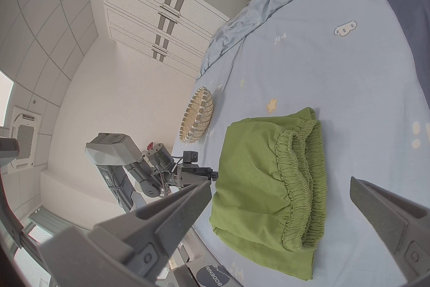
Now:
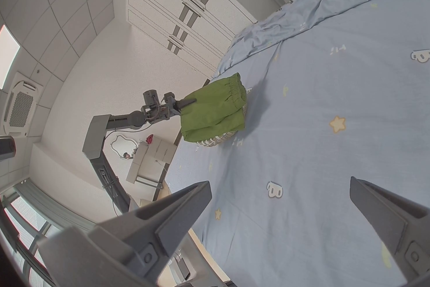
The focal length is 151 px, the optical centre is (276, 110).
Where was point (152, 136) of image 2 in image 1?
[152, 144]
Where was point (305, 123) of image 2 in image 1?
[251, 108]
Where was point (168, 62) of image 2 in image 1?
[156, 70]
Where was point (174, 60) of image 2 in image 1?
[161, 67]
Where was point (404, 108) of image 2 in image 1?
[320, 83]
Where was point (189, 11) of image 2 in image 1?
[166, 19]
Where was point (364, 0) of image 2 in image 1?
out of view
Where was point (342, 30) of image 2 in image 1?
[286, 19]
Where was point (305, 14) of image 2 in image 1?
[260, 9]
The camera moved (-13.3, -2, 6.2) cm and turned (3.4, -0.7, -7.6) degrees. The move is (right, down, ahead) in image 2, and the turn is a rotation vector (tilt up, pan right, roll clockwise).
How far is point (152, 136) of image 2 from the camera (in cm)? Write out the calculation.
In image 1: (152, 144)
Lens distortion: too large to triangulate
Depth by eye ≈ 252.9 cm
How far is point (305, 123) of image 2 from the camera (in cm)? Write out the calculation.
In image 1: (251, 108)
Lens distortion: small
Without the rotation = (251, 108) rotated by (-3.4, 0.7, 7.6) degrees = (253, 114)
Disparity in x = 253 − 305 = -52 px
Pixels from centre = 253 − 276 = -23 px
Depth = (focal length × move right − pixels from centre × move ahead) / disparity = (151 × (-13.3) − (-23) × 6.2) / (-52) = (-2008.3 − (-142.6)) / (-52) = -1865.7 / (-52) = 35.9 cm
